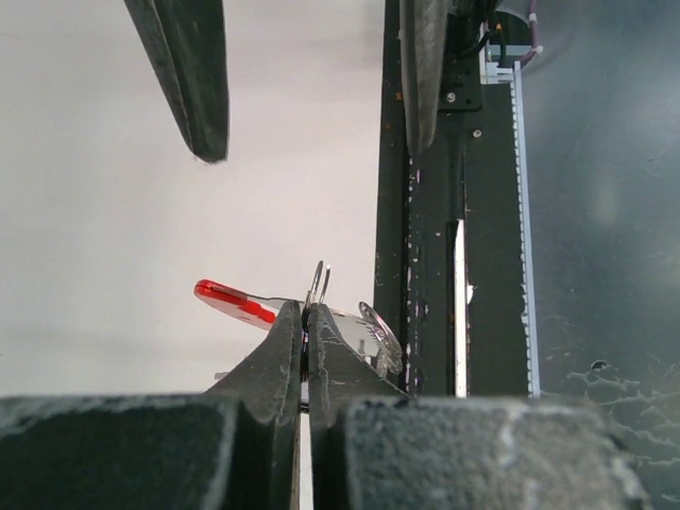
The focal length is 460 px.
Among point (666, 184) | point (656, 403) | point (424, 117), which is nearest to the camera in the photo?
point (424, 117)

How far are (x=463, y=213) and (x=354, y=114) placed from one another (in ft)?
0.584

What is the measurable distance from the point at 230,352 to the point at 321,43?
40.2 cm

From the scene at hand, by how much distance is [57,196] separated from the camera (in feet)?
1.768

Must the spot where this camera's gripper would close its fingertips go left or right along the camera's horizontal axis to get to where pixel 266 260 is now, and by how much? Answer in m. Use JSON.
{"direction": "left", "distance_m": 0.072}

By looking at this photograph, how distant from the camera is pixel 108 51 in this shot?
597 mm

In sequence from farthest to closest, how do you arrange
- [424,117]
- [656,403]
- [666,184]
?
[666,184], [656,403], [424,117]

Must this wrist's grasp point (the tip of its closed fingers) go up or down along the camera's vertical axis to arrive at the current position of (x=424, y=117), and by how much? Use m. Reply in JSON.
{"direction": "up", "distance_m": 0.046}

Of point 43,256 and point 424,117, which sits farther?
point 43,256

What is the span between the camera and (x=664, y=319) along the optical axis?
0.468m

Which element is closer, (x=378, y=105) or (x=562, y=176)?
(x=562, y=176)

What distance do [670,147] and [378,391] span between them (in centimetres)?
58.3

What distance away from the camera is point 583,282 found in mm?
481

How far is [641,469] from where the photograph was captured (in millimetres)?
430

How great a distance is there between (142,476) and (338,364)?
6.5 centimetres

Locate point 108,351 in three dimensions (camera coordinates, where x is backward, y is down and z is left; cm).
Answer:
(-48.3, 10.6, 25.4)

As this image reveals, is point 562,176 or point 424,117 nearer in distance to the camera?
point 424,117

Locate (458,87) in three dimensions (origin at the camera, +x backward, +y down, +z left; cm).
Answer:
(-54.5, -19.7, -13.8)

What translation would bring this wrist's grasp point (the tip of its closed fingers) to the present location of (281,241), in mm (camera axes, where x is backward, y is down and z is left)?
(-363, -33, 56)

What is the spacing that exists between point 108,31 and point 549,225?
0.617 m

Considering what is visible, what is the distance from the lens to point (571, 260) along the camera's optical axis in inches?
19.20

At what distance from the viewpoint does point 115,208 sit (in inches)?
20.91

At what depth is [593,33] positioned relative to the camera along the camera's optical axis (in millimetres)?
567

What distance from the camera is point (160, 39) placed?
0.084 metres

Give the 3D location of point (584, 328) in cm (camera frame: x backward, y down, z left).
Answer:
(-46.7, 7.4, -24.3)

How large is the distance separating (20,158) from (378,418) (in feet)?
2.226

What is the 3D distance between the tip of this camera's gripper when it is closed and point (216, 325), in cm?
36.5
